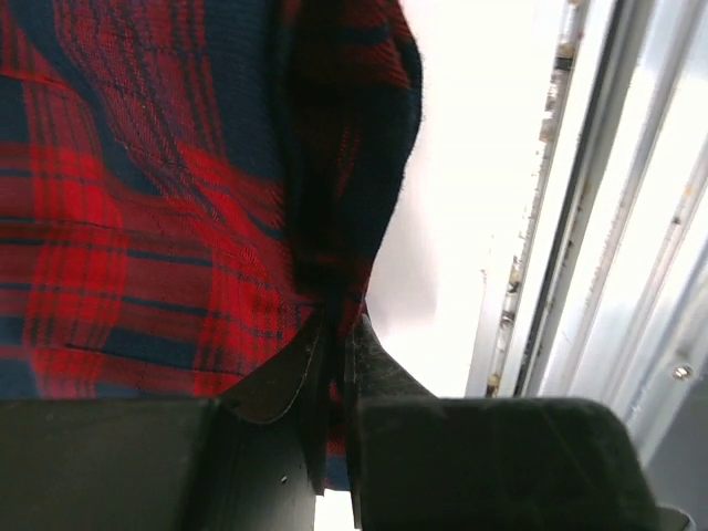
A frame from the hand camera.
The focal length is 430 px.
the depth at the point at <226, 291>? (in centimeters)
about 19 centimeters
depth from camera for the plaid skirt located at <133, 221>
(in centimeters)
about 19 centimeters
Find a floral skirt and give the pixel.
No floral skirt in view, so I can't say.
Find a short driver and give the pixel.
There isn't a short driver in this view.
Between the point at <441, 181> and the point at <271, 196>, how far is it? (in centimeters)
about 9 centimeters
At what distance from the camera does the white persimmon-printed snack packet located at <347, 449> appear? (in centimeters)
I can't find the white persimmon-printed snack packet in this picture.
